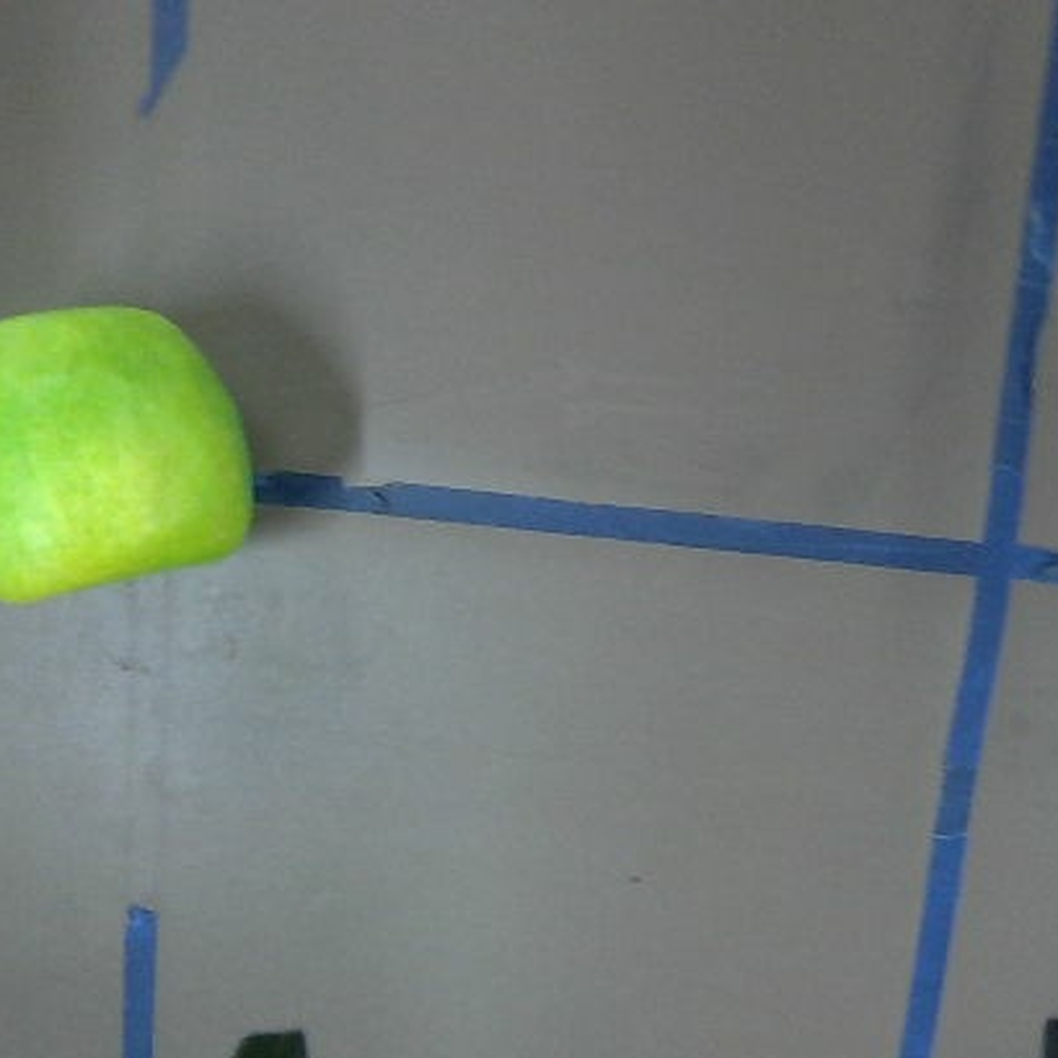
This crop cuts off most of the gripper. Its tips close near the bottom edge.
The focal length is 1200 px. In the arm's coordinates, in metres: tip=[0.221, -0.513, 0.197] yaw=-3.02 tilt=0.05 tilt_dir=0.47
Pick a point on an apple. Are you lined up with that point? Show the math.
Apple: at (84, 441)
Where the gripper would land: (649, 727)
Error right in the image ≈ -0.137 m
Error up in the image ≈ 0.086 m
Image right, in the arm's axes = (cos(yaw), sin(yaw)) = (cos(-3.02), sin(-3.02)) = (-0.993, -0.121)
Image up, in the arm's axes = (-sin(yaw), cos(yaw)) = (0.121, -0.993)
Move = error right · image right + error up · image up = -0.137 · (-0.993, -0.121) + 0.086 · (0.121, -0.993) = (0.146, -0.069) m
New position = tip + move = (0.221, -0.513) + (0.146, -0.069) = (0.367, -0.582) m
Length of the move = √(0.146² + (-0.069)²) = 0.161 m
Lined up (within 0.02 m)? 0.161 ≥ 0.02, so no
